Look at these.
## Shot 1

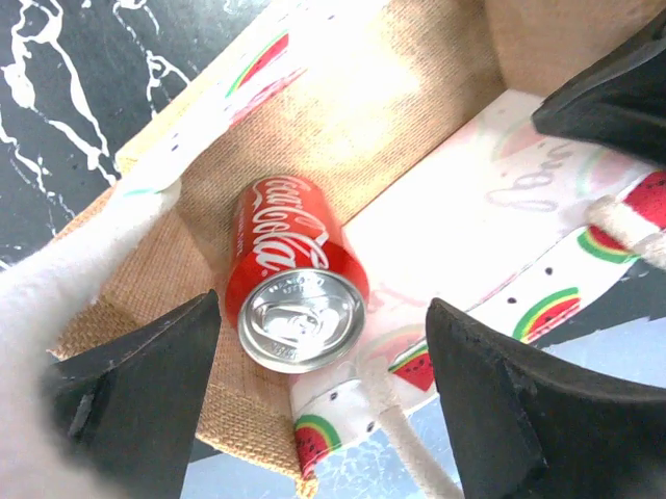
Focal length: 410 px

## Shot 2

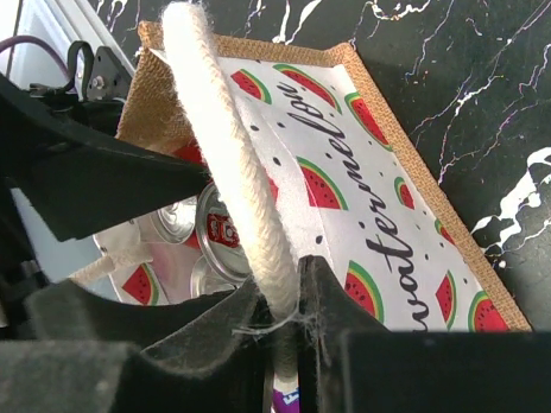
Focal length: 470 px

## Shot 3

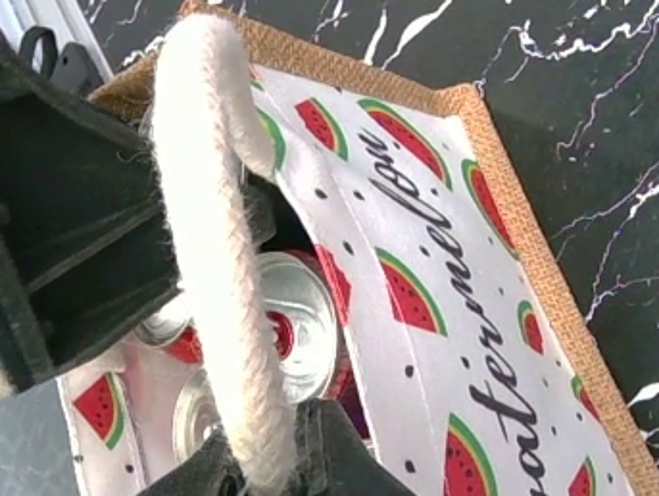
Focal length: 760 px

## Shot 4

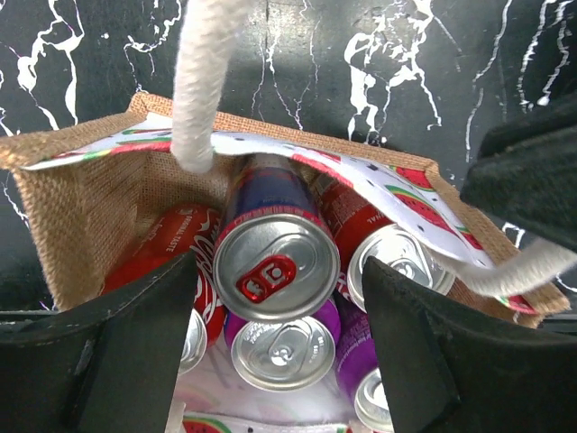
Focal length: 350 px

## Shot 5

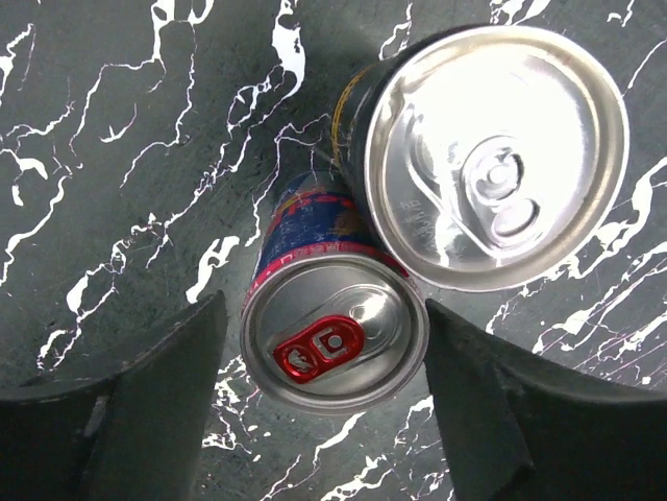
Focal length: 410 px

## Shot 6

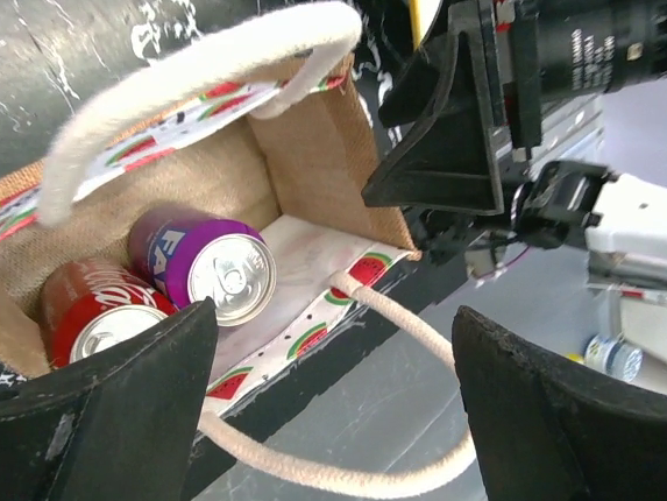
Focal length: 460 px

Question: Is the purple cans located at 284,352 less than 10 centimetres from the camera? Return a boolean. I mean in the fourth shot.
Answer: False

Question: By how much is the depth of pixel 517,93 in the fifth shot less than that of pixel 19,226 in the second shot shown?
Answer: 8.4 centimetres.

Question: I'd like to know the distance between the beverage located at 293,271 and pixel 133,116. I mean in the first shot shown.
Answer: 14.5 centimetres.

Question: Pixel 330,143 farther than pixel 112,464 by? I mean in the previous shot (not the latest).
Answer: 14.8 centimetres.

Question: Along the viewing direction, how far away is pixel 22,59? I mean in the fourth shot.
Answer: 22.1 centimetres.

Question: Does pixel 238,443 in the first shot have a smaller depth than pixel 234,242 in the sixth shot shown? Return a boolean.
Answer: True

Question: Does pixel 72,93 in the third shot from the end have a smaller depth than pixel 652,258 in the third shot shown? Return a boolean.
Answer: True

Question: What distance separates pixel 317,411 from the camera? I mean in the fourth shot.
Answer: 20.8 centimetres.

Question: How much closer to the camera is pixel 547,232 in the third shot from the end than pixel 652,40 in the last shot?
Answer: 12.1 centimetres.

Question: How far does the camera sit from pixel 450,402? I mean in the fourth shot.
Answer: 7.0 centimetres.

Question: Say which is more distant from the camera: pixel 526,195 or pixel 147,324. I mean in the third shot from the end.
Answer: Pixel 147,324.

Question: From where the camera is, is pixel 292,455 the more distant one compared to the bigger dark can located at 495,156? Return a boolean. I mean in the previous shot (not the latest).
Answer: True

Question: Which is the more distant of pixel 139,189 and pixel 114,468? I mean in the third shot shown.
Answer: Pixel 114,468.

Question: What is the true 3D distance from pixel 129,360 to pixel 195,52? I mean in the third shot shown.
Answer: 21.4 centimetres.

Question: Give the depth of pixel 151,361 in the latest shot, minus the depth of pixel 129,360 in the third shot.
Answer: -19.9 centimetres.

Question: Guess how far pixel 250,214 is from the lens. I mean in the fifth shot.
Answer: 23.3 centimetres.

